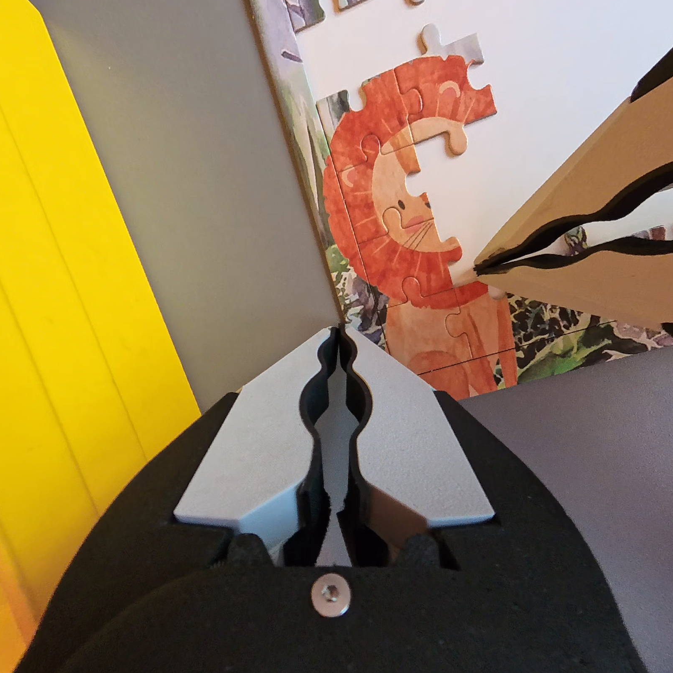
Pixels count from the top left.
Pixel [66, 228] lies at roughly 12.2 cm from the camera.
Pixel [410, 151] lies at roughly 14.9 cm from the camera.
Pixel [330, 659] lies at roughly 4.1 cm from the camera.
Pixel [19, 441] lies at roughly 7.6 cm from the camera.
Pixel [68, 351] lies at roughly 10.0 cm from the camera.
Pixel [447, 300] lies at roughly 14.9 cm from the camera.
